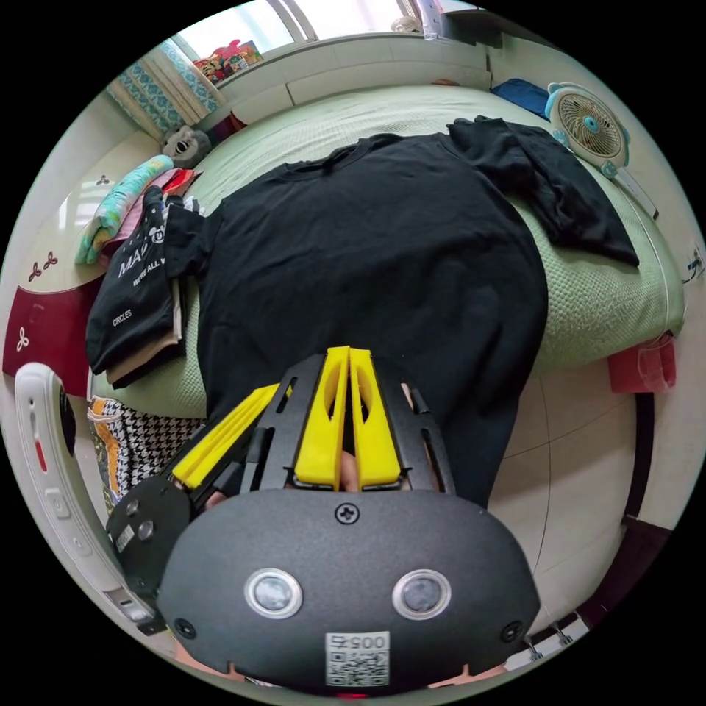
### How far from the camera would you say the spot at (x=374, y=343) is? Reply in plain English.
I'd estimate 8.6 inches.

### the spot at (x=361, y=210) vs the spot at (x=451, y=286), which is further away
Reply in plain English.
The spot at (x=361, y=210), by depth.

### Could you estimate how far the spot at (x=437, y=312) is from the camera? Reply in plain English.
About 8.0 inches.

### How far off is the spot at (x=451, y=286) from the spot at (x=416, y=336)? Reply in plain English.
About 2.7 inches apart.

